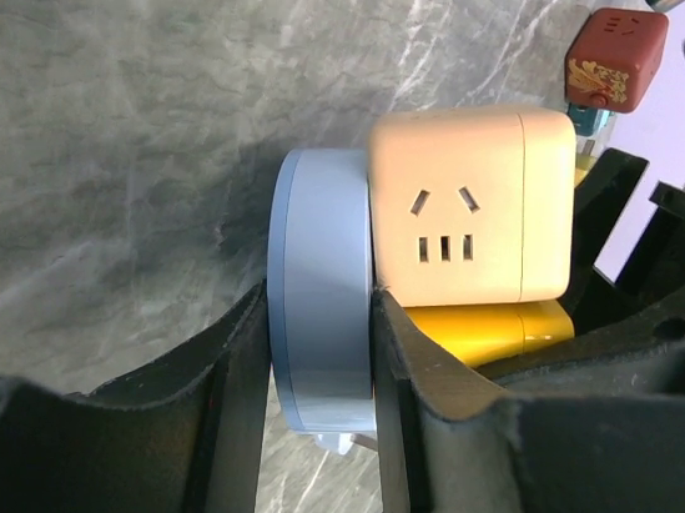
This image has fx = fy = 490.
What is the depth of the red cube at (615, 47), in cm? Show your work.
True span ~ 7.6 cm
Edges: (605, 109), (622, 9)
Span in the image = sqrt((622 - 605)**2 + (109 - 9)**2) = 101 px
Depth = focal length * true span / span in the image = 490 * 7.6 / 101 = 36.9 cm
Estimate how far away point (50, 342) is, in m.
0.146
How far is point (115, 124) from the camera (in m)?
0.137
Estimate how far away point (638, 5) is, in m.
0.490
